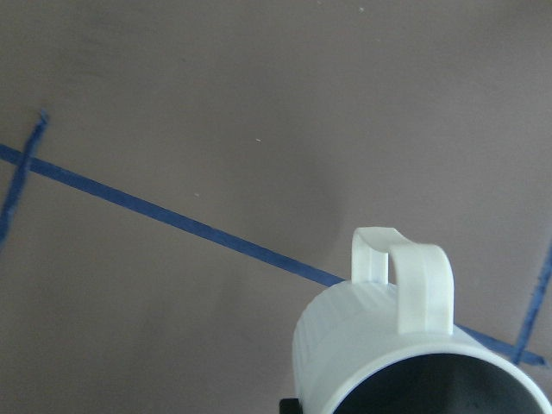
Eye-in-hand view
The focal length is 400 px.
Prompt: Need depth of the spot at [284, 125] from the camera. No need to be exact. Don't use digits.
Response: Three hundred one millimetres

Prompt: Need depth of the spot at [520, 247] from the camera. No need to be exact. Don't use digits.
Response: Three hundred twenty-two millimetres

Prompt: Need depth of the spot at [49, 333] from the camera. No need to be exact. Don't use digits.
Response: Two hundred ninety-two millimetres

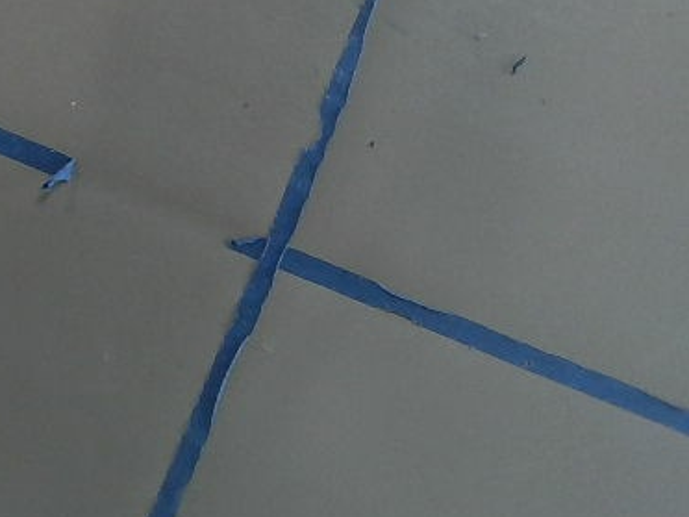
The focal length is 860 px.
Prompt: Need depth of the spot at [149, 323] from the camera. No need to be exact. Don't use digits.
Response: Three hundred forty-seven millimetres

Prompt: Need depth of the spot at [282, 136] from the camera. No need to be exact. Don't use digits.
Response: Three hundred fifty millimetres

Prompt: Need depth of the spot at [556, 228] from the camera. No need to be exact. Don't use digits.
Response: Three hundred sixty-one millimetres

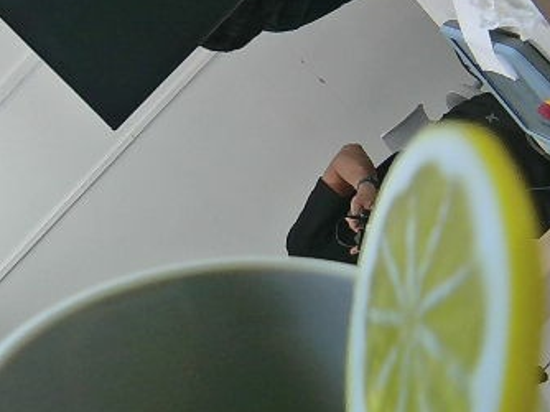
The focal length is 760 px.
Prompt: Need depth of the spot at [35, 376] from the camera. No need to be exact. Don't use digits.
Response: One hundred seventeen millimetres

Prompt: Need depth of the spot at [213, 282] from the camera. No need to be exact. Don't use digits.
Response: One hundred forty-one millimetres

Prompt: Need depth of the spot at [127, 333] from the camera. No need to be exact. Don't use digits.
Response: One hundred thirty-two millimetres

